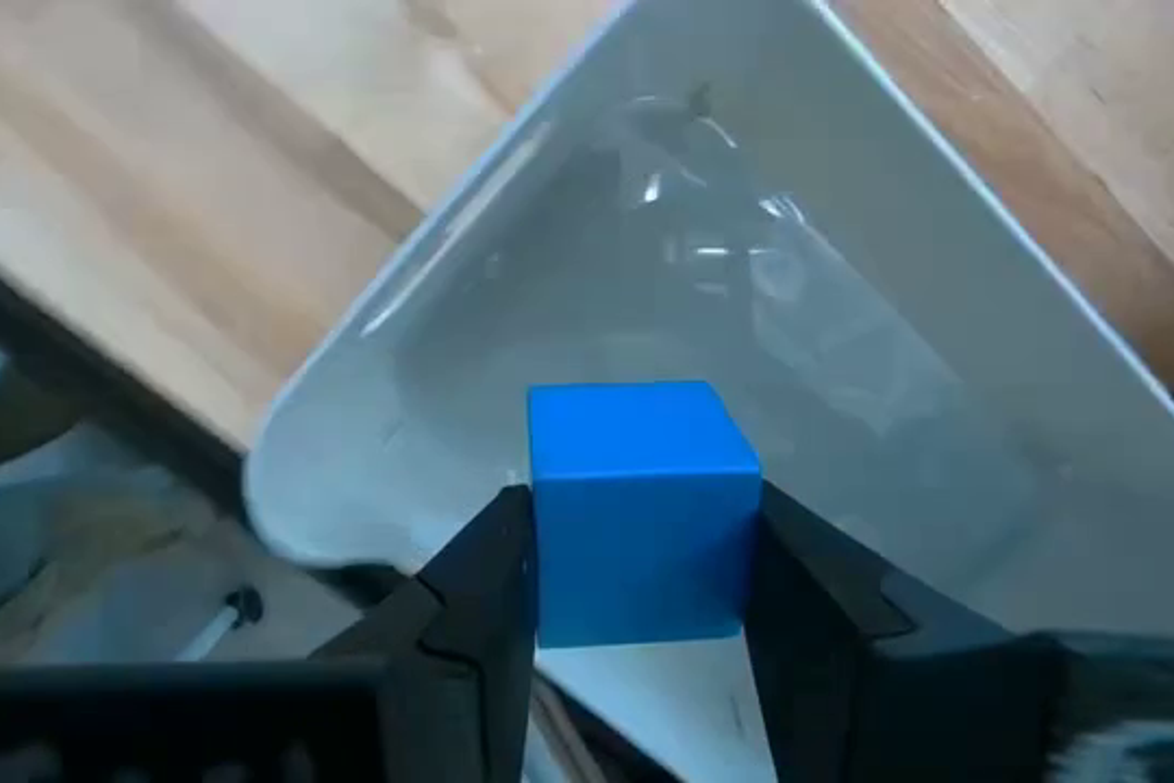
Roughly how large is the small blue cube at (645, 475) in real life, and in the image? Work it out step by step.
Real span ≈ 3.9 cm
Edges: (641, 386), (654, 640)
Span in pixels = √((654 - 641)² + (640 - 386)²) = 254 px
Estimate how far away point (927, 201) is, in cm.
13.9
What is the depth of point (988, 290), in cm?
15.1
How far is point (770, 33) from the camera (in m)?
0.131
